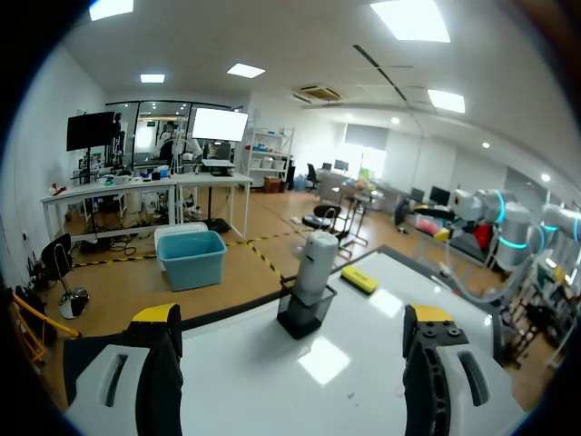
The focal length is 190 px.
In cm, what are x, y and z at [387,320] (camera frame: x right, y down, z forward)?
(22.3, 23.2, 38.8)

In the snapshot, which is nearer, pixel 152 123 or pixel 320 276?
pixel 320 276

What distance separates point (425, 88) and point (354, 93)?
1598mm

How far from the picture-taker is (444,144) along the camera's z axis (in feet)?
10.59

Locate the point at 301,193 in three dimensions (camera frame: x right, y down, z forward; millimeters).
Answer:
(187, -884, 5315)

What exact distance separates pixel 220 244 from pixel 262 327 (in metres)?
1.27

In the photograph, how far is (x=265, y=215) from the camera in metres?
3.15

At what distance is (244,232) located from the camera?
216.4cm

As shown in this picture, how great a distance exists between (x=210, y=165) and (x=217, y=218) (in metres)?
1.10

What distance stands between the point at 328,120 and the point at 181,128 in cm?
448.8

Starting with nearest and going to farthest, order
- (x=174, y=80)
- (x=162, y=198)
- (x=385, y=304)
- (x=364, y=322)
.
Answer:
(x=364, y=322) → (x=385, y=304) → (x=162, y=198) → (x=174, y=80)

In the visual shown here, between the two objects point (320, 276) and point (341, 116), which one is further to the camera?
point (341, 116)

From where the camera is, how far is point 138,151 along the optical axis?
3.63 m

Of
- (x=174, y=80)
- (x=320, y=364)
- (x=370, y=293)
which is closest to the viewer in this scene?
(x=320, y=364)

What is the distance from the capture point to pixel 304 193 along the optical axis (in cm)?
537.9

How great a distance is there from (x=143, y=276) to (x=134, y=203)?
219.2 cm

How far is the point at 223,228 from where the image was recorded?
2.31m

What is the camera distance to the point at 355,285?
509mm

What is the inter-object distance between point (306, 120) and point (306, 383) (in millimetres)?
5734

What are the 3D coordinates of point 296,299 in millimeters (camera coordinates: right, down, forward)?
(2, 119, 291)

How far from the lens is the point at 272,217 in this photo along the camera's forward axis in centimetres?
310.7

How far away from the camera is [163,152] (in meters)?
2.16

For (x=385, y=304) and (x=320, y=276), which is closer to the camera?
(x=320, y=276)
